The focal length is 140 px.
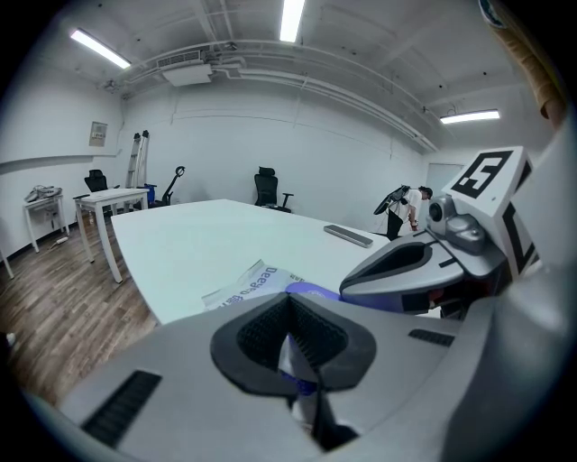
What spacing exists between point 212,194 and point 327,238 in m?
2.758

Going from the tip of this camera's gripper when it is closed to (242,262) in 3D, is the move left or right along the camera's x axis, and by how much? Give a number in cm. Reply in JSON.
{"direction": "left", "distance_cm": 8.6}

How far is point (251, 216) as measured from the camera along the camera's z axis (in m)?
0.537

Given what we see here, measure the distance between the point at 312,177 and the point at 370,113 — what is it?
1.920m

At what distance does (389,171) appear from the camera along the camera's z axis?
2.853 meters

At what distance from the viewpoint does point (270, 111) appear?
216.6 centimetres

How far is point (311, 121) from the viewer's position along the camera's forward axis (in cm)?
231.6

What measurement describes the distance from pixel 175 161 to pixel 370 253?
3.448m

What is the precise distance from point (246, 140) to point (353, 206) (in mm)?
2732

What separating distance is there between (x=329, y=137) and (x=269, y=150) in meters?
1.290

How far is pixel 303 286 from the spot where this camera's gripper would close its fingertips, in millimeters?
37

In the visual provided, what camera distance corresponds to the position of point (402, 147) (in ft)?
8.797

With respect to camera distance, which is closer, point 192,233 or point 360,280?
point 360,280

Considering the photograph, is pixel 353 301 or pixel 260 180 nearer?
pixel 353 301

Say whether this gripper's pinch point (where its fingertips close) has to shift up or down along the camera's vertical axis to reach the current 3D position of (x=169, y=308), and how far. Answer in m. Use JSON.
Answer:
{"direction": "down", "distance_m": 0.035}

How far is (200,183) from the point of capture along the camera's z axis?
241.0 centimetres

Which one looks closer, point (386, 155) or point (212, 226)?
point (212, 226)

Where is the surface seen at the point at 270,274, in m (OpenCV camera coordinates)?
(-0.020, 0.060, 0.170)

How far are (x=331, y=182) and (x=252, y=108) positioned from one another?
221.0 cm

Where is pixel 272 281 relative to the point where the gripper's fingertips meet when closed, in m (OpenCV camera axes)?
(-0.025, 0.012, 0.049)

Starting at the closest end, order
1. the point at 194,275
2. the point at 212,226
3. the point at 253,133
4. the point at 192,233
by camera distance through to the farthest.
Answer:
the point at 194,275
the point at 192,233
the point at 212,226
the point at 253,133

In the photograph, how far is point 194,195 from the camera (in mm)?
2458

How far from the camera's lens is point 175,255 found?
200 millimetres

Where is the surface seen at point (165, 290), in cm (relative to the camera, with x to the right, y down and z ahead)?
(-15.3, 7.8, 12.9)

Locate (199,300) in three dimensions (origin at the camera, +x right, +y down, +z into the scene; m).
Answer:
(-0.103, 0.085, 0.134)

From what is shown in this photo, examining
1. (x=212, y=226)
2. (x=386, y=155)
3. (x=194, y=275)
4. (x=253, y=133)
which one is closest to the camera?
(x=194, y=275)

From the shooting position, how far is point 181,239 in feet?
0.850
